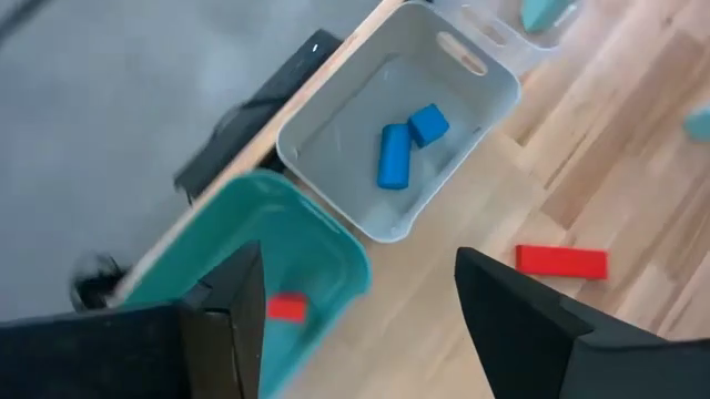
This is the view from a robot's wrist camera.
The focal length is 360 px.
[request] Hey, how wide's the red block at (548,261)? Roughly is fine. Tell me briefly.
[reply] About 3cm.
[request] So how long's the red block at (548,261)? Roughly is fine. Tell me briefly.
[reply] close to 9cm
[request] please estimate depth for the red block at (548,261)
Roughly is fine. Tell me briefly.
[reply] Close to 36cm.
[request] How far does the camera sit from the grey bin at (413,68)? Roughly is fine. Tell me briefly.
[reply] About 39cm.
